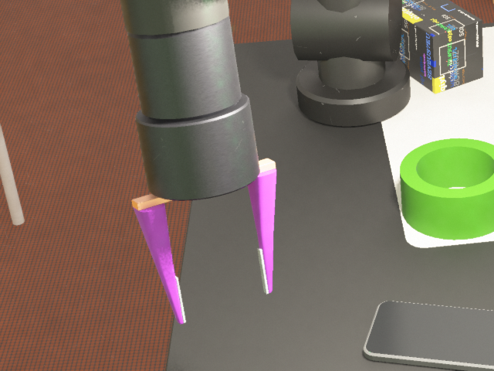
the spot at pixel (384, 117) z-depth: 1.42 metres
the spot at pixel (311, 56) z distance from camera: 1.41 metres
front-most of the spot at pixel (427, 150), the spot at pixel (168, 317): the spot at pixel (427, 150)
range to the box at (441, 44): 1.44 metres
